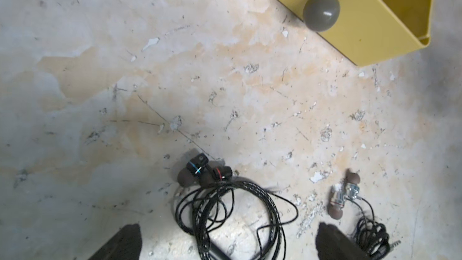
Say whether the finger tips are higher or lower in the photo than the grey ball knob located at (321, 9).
The finger tips are lower in the photo.

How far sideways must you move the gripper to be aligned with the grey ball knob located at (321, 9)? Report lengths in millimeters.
Maybe 71 mm to the right.

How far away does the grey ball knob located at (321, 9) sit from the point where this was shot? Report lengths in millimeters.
Roughly 167 mm from the viewpoint.

